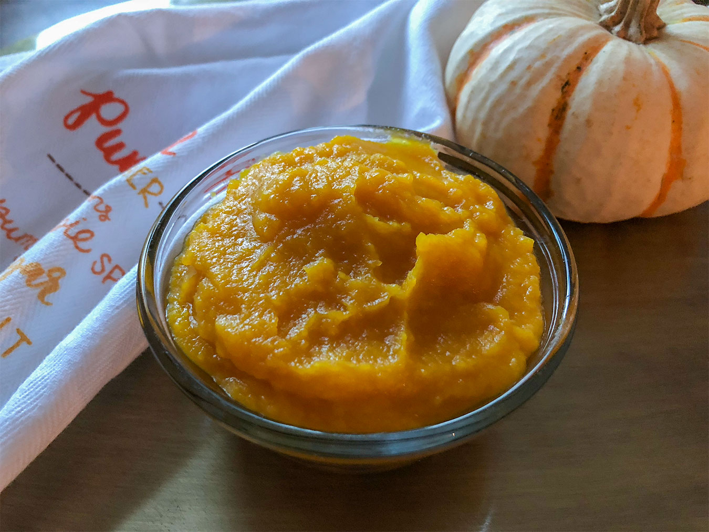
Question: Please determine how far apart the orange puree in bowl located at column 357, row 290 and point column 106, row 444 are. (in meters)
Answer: 0.092 meters.

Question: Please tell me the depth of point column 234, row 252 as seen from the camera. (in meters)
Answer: 0.216 meters.

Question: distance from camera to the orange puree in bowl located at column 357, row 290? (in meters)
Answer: 0.202 meters.

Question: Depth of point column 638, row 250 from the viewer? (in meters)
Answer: 0.295 meters.

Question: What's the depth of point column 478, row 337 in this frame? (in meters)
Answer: 0.203 meters.

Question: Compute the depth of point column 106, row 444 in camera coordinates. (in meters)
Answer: 0.234 meters.

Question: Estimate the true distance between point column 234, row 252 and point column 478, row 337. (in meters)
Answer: 0.069 meters.

